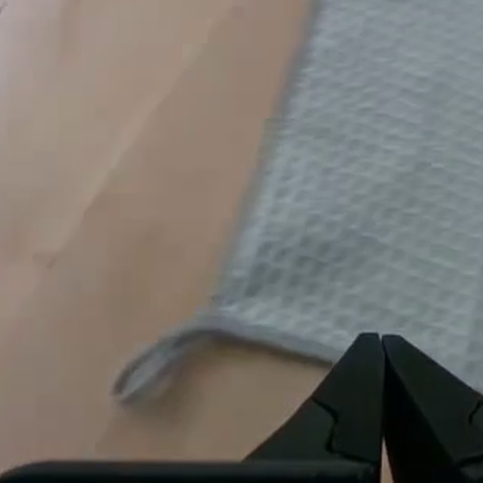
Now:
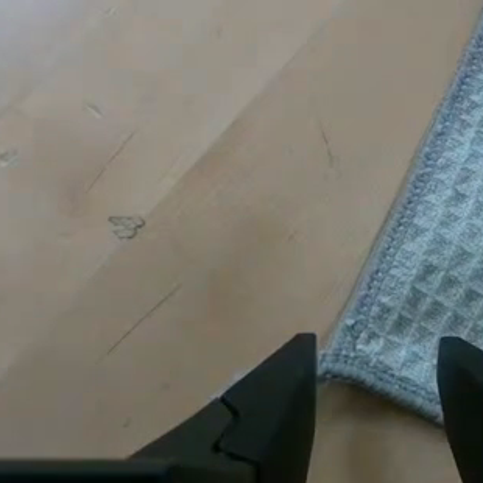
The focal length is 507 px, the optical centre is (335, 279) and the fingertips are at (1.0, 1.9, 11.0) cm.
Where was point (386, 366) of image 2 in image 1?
[245, 319]
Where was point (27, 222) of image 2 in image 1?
out of view
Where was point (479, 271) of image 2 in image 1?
[306, 241]
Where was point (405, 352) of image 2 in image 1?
[258, 307]
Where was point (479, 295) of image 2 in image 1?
[309, 258]
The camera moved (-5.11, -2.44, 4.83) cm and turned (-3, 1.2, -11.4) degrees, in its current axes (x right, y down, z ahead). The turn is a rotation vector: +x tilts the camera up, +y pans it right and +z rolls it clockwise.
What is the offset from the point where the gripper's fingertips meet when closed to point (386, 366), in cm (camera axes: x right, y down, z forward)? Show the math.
In image 1: (245, 319)
Lens distortion: small
With the camera's turn undone = (245, 319) rotated by (3, -1.2, 11.4) degrees = (231, 273)
Disparity in x = 231 − 386 = -155 px
Pixels from centre = 231 − 335 = -104 px
Depth = (focal length × move right − pixels from centre × move ahead) / disparity = (507 × (-5.11) − (-104) × 4.83) / (-155) = (-2590.77 − (-502.32)) / (-155) = -2088.45 / (-155) = 13.5 cm
Right of the camera = (x − centre x) × depth / focal length = (386 − 335) × 13.5 / 507 = 1.4 cm
Down from the camera = (y − centre y) × depth / focal length = (366 − 279) × 13.5 / 507 = 2.3 cm
From the fingertips = (right, down, depth) − fingertips = (1.4, 2.3, 13.5) − (1.0, 1.9, 11.0) = (0.4, 0.4, 2.5) cm
Is that point where the fingertips would close? no
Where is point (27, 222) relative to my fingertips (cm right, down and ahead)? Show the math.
In image 1: out of view, so can't triangulate
Estimated depth ≈ 12.4 cm
Right of the camera = (x − centre x) × depth / focal length = (27 − 335) × 12.4 / 507 = -7.5 cm
Down from the camera = (y − centre y) × depth / focal length = (222 − 279) × 12.4 / 507 = -1.4 cm
From the fingertips = (right, down, depth) − fingertips = (-7.5, -1.4, 12.4) − (1.0, 1.9, 11.0) = (-8.5, -3.3, 1.4) cm
Is that point where the fingertips would close? no
